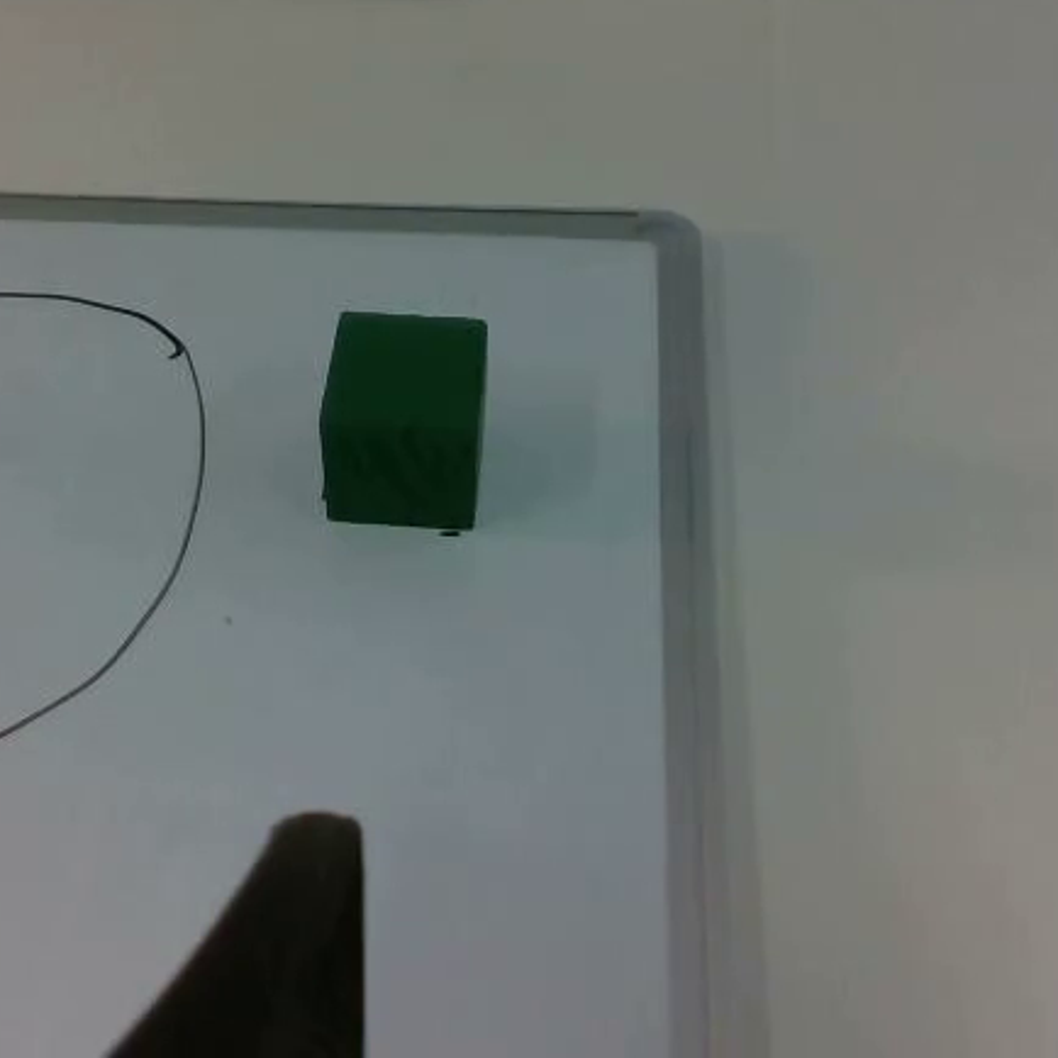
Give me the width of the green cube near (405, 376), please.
About 0.048 m

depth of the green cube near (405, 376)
About 0.461 m

